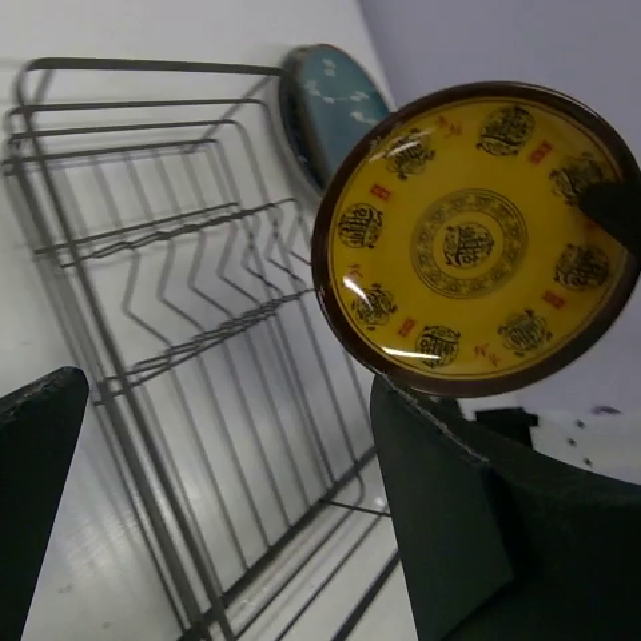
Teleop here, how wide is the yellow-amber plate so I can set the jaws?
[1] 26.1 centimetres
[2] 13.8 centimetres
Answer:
[2] 13.8 centimetres
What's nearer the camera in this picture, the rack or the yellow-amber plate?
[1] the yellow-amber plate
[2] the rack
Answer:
[1] the yellow-amber plate
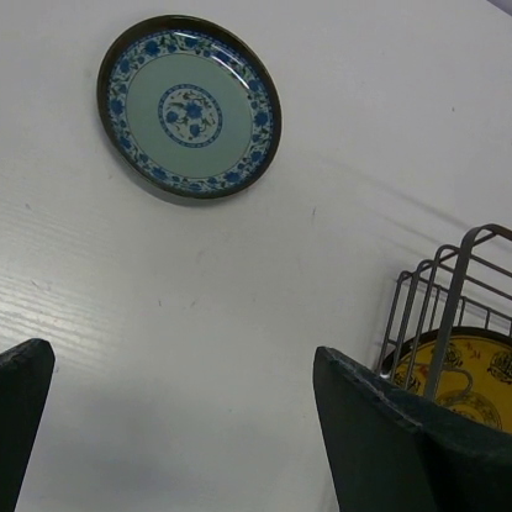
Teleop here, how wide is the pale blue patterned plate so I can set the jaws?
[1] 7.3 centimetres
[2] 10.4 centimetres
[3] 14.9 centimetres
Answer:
[3] 14.9 centimetres
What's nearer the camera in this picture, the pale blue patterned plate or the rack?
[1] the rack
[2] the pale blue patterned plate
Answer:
[2] the pale blue patterned plate
